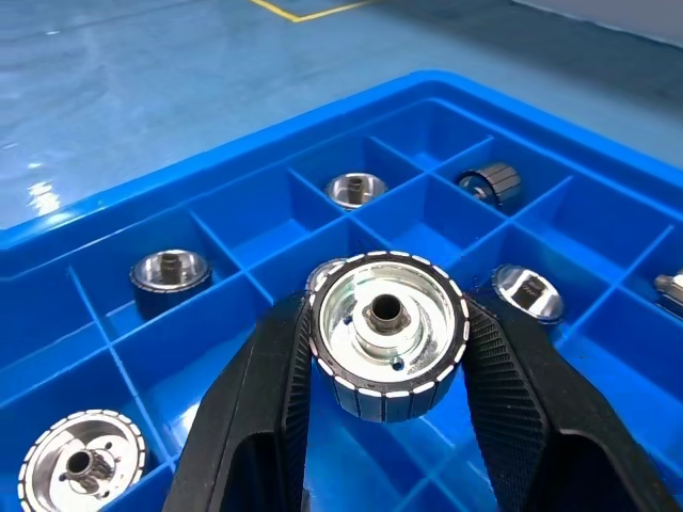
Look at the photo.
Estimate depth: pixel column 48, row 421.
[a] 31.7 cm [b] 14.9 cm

b

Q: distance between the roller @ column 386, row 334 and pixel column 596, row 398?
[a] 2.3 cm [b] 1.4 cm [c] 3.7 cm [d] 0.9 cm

c

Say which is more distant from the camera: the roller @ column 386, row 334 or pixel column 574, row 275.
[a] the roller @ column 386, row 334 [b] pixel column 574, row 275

b

